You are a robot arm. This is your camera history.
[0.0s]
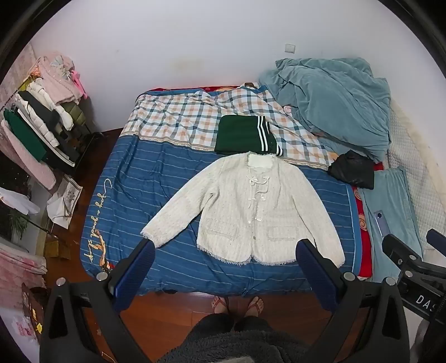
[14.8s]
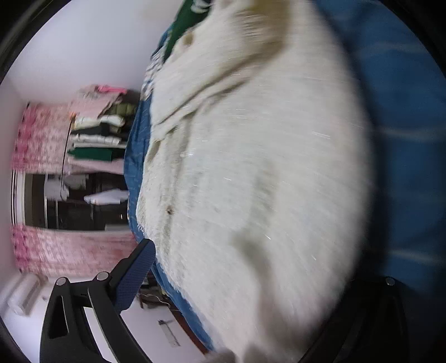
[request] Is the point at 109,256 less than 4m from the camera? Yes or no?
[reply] yes
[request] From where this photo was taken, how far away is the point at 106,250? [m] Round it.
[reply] It's about 1.88m away.
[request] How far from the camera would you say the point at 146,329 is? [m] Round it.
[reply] Depth: 1.32m.
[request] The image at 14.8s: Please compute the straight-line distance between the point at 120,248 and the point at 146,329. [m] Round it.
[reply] It's about 1.15m.
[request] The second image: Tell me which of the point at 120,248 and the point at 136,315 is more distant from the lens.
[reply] I think the point at 120,248.
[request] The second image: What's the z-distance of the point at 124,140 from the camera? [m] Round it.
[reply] The depth is 1.61m.
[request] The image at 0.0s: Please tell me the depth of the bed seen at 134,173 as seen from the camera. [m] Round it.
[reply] About 0.80m.
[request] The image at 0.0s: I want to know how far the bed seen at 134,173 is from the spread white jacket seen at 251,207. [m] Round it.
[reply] I get 0.59m.
